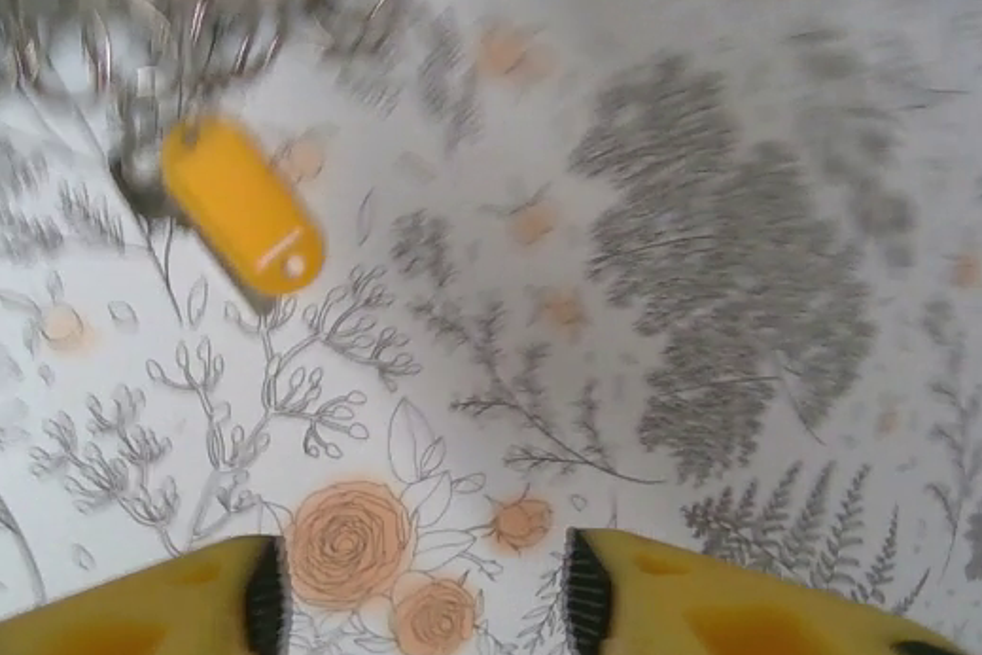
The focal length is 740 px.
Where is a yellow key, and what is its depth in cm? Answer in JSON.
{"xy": [243, 207], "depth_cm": 17.9}
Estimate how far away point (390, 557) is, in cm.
21.4
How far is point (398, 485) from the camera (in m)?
0.21
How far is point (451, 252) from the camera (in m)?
0.20
